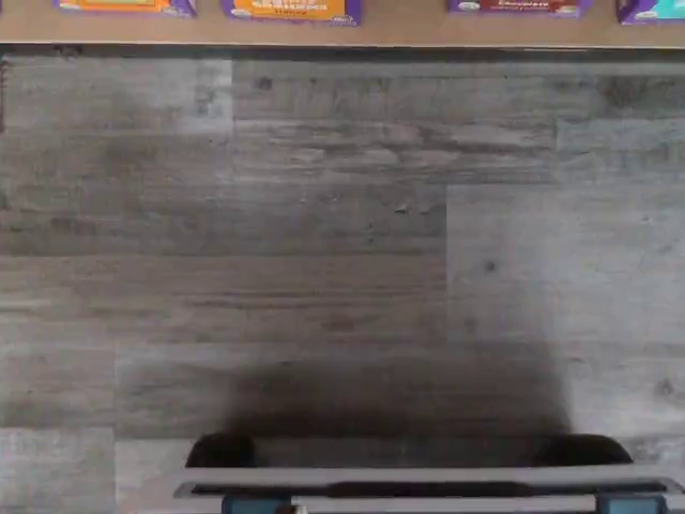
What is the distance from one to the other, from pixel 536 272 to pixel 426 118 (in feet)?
0.723

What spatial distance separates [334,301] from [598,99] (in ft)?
1.259

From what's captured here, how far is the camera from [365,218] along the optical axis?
0.752 meters

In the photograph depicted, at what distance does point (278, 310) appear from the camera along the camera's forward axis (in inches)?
29.73

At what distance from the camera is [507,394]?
0.759 m

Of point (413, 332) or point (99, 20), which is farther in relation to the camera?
point (413, 332)

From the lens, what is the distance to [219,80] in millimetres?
747

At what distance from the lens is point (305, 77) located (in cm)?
74.8

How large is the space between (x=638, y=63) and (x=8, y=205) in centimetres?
74.5

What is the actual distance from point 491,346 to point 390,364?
12.1cm

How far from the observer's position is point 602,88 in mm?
748

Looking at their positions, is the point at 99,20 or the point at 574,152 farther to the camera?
the point at 574,152

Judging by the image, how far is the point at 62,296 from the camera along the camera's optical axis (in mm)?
755

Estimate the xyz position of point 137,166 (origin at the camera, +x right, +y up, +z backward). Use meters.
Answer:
(-0.248, 0.118, -0.750)

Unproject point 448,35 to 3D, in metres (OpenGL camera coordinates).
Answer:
(0.102, 0.243, -0.679)

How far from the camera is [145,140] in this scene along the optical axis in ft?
2.459

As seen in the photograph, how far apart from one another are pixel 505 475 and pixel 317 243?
0.349 metres

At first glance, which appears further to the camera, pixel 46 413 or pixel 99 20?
pixel 46 413

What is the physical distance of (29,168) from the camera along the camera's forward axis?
2.462ft

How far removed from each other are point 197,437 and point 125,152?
34.1 centimetres

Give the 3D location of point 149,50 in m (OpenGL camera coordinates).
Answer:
(-0.232, 0.250, -0.746)
